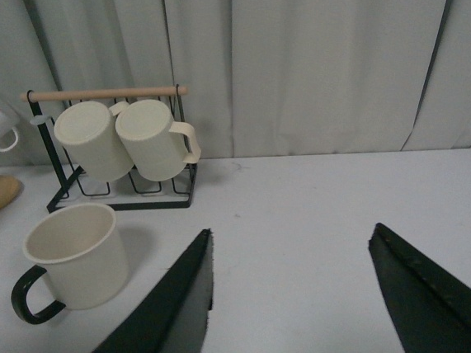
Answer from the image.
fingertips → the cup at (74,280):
12 inches
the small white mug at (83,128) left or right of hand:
left
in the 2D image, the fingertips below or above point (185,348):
above
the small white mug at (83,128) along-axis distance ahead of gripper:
12 inches
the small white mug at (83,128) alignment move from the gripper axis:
left by 9 inches / down by 4 inches
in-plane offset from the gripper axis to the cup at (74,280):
left by 7 inches / down by 8 inches
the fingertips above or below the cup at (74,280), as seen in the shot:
above
